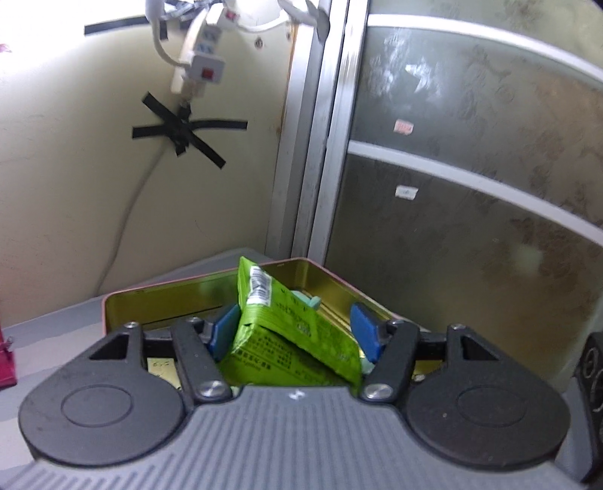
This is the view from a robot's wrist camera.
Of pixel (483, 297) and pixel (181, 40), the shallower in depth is pixel (181, 40).
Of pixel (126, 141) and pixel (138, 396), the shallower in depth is pixel (138, 396).
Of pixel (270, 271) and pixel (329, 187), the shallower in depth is pixel (270, 271).
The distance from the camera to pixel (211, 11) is 0.299 meters.
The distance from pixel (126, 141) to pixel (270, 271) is 0.297 meters.
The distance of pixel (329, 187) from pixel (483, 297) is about 0.372 meters.
